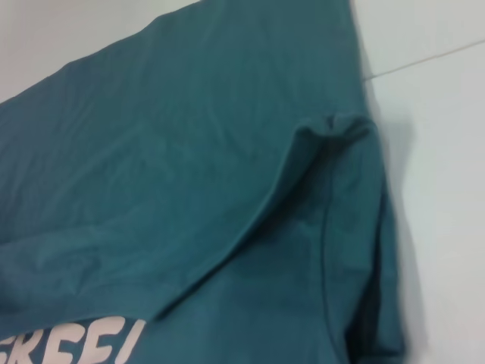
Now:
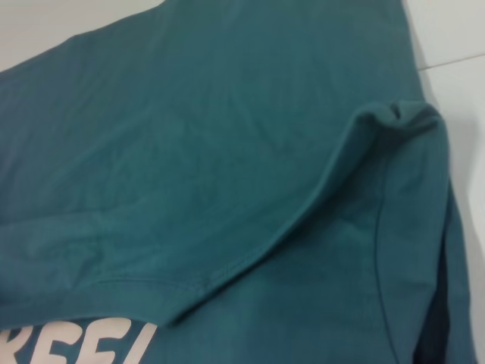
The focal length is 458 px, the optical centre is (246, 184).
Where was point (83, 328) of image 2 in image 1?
[86, 328]
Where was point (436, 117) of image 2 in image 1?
[369, 125]
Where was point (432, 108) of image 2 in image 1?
[364, 117]
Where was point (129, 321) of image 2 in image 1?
[123, 318]
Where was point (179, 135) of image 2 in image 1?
[162, 151]
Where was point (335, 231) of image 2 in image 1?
[290, 229]
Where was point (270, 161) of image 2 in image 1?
[239, 170]
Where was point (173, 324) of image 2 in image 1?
[159, 318]
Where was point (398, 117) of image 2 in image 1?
[331, 129]
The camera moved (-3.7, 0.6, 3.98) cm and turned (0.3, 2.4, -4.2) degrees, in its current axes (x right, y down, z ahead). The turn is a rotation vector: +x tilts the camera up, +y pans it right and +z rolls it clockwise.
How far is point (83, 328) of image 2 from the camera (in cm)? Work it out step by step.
In image 1: (86, 328)
Lens distortion: small
Corrected for the turn = (86, 328) rotated by (-0.3, -2.4, 4.2) degrees = (53, 320)
Parallax in x = 53 - 83 = -30 px
Pixels from centre = 53 - 246 = -193 px
Depth = (focal length · move right - pixels from centre · move ahead) / parallax = (458 · (-3.7) - (-193) · 3.98) / (-30) = (-1694.6 - (-768.14)) / (-30) = -926.46 / (-30) = 30.9 cm
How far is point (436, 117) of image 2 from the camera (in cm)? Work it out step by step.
In image 1: (369, 125)
Lens distortion: small
Corrected for the turn = (369, 125) rotated by (-0.3, -2.4, 4.2) degrees = (352, 136)
Parallax in x = 352 - 436 = -84 px
Pixels from centre = 352 - 246 = 106 px
Depth = (focal length · move right - pixels from centre · move ahead) / parallax = (458 · (-3.7) - 106 · 3.98) / (-84) = (-1694.6 - 421.88) / (-84) = -2116.48 / (-84) = 25.2 cm
